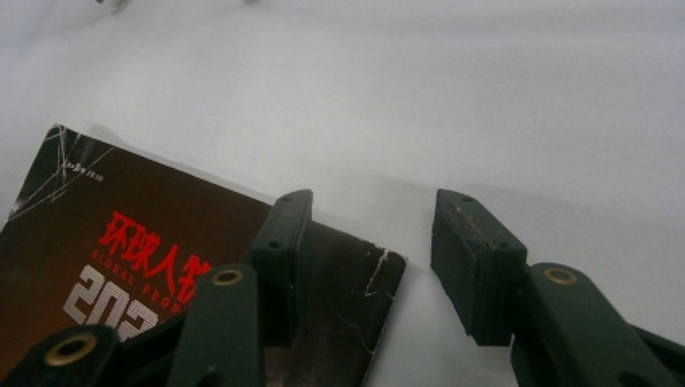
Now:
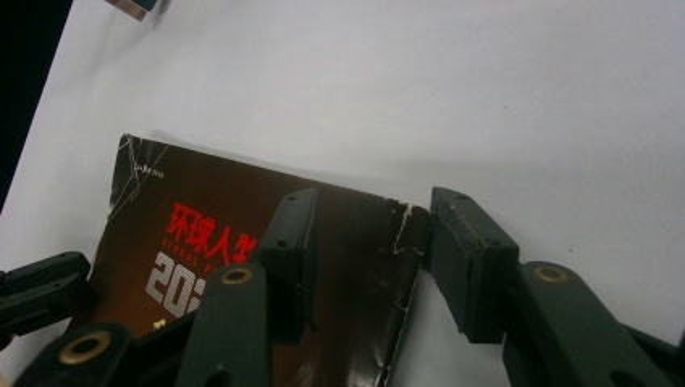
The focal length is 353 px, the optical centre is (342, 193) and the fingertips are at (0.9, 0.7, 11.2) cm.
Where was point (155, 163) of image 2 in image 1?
[93, 164]
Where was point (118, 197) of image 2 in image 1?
[32, 194]
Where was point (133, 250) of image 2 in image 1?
[49, 260]
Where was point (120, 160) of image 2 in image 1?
[44, 152]
